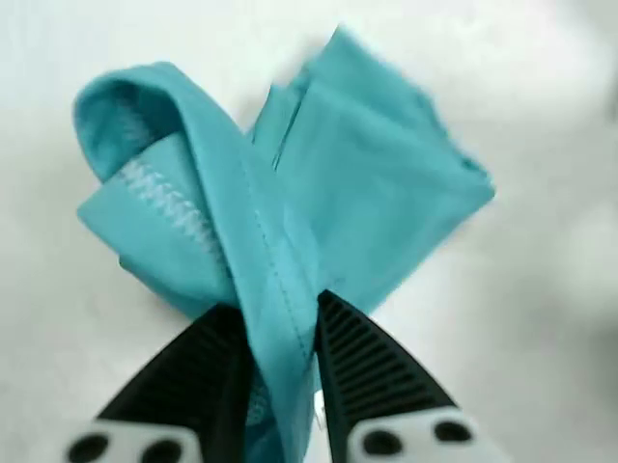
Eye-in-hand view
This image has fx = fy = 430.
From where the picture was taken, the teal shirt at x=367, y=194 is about nine inches away.
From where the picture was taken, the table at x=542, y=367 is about ten inches away.
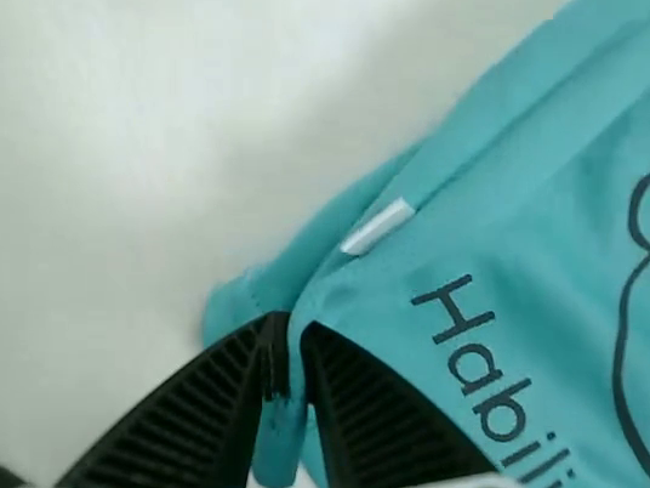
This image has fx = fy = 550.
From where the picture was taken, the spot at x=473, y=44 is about six inches away.
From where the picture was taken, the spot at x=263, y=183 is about six inches away.
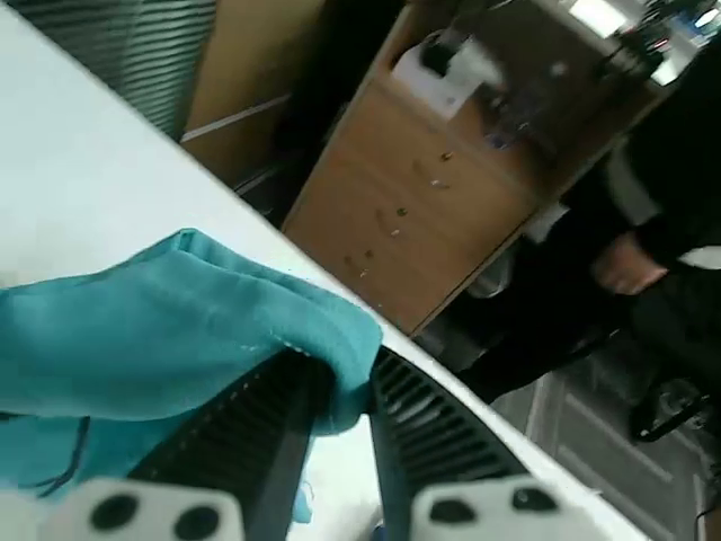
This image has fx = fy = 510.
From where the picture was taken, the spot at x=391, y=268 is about sixty-four inches away.
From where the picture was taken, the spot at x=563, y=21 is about forty-eight inches away.
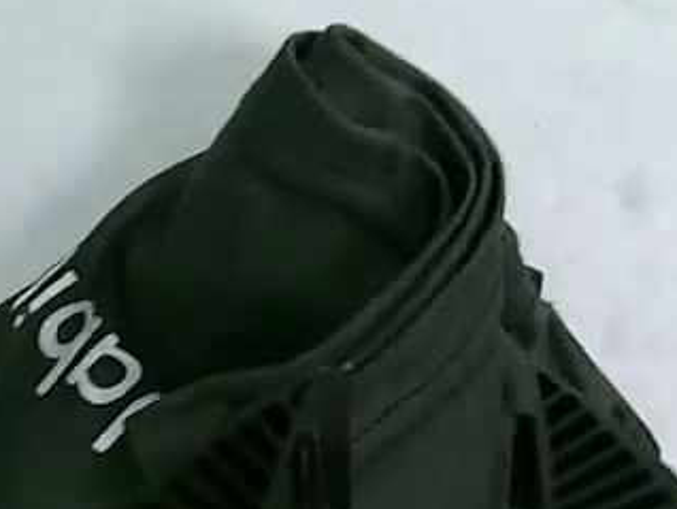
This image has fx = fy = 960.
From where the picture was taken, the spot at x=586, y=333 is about nine inches away.
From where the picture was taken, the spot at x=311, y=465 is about four inches away.
